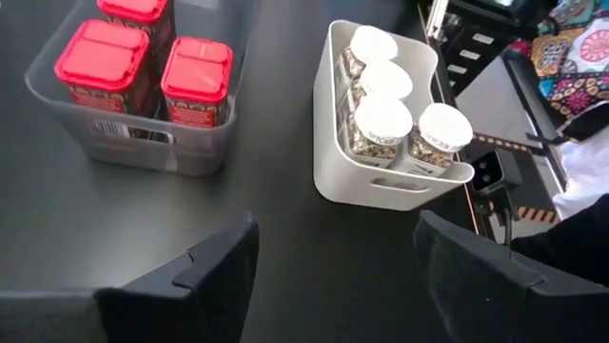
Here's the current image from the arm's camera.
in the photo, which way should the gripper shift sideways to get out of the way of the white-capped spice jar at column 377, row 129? Left
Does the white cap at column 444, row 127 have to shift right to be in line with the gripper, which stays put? No
